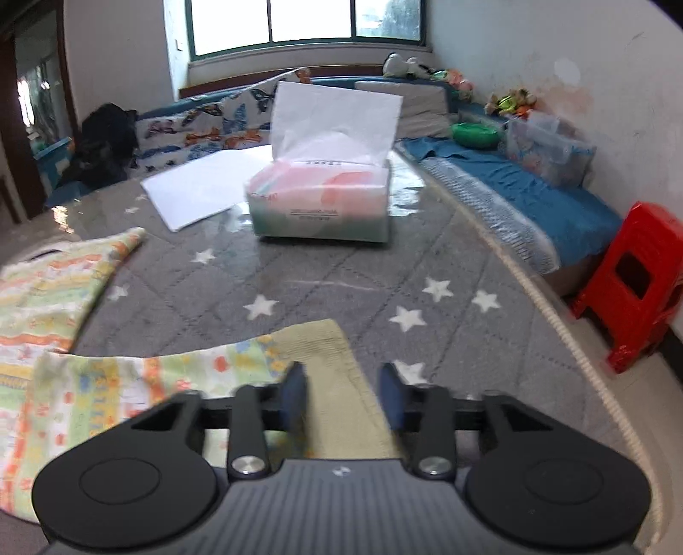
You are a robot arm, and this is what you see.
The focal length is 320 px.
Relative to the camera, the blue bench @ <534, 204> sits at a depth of 1027 millimetres.
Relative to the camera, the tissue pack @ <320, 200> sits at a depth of 241 millimetres.
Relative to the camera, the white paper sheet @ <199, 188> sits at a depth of 395 millimetres.
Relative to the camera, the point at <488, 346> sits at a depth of 187 millimetres.
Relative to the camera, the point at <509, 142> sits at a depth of 1369 millimetres.
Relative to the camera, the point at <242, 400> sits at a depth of 84 millimetres.
